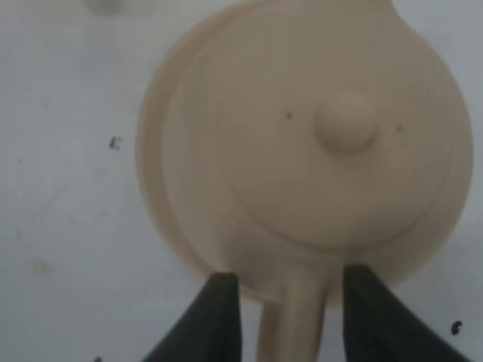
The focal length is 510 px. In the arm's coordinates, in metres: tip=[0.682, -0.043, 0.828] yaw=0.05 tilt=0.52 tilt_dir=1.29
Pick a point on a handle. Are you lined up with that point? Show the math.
Handle: at (291, 324)
Where the gripper would land: (272, 285)
Error right in the image: about 0.004 m
Error up in the image: about -0.010 m
Image right, in the arm's axes = (cos(yaw), sin(yaw)) = (cos(0.05), sin(0.05)) = (0.999, 0.050)
Image up, in the arm's axes = (-sin(yaw), cos(yaw)) = (-0.050, 0.999)
Move = error right * image right + error up * image up = 0.004 * (0.999, 0.050) + (-0.010) * (-0.050, 0.999) = (0.004, -0.010) m
Target = tip + move = (0.682, -0.043) + (0.004, -0.010) = (0.686, -0.053) m
Distance to move = sqrt(0.004^2 + (-0.010)^2) = 0.011 m
Lined up (within 0.02 m)? 0.011 < 0.02, so yes
